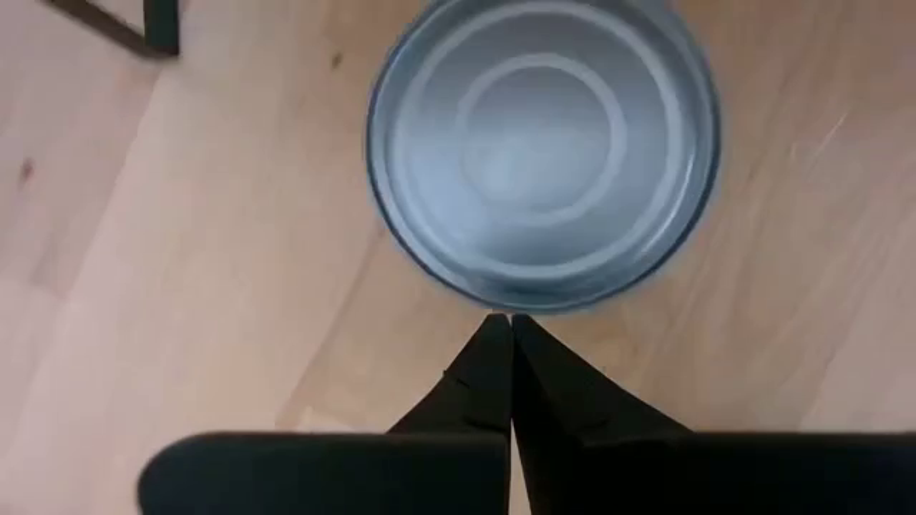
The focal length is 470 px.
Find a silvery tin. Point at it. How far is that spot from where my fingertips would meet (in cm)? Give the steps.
Where the fingertips would meet: pixel (504, 343), depth ≈ 11.0 cm
Silvery tin: pixel (543, 149), depth ≈ 13.4 cm
Ahead = object depth - fingertip depth = 13.4 - 11.0 = 2.4 cm
Right of the fingertips ≈ 1.3 cm
Down from the fingertips ≈ -5.2 cm
Total distance = √(ahead² + right² + down²) = √(2.4² + 1.3² + (-5.2)²) = 5.9 cm
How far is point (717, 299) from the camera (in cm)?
14.4
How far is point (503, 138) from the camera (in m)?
0.134
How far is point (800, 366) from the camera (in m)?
0.142
